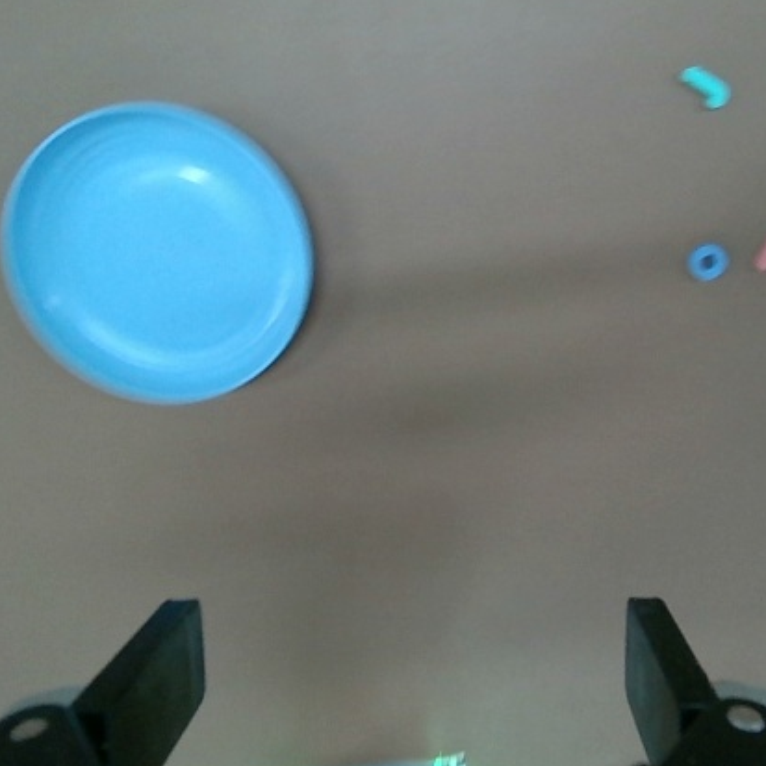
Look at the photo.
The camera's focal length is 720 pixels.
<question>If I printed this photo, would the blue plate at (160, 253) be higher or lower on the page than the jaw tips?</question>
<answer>Higher.</answer>
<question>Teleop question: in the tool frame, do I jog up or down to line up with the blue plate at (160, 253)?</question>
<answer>Up.</answer>
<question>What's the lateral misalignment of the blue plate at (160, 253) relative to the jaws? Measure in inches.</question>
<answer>8 in left.</answer>
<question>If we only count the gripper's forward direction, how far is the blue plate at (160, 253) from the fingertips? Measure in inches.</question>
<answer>Approx. 13 in.</answer>
